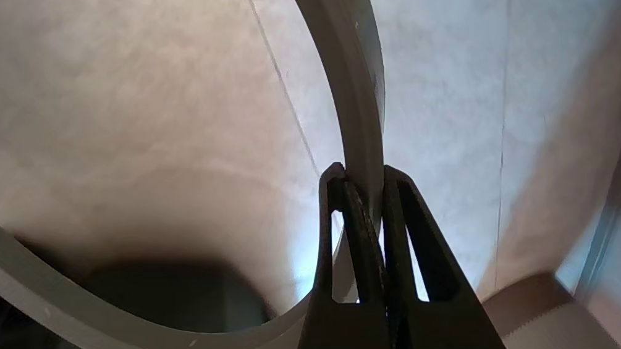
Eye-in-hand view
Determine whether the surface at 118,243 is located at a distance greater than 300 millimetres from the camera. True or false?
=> True.
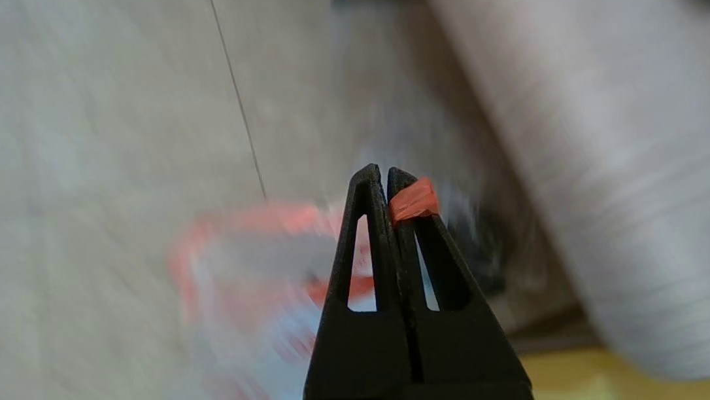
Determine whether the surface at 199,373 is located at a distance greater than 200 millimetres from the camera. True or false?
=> True.
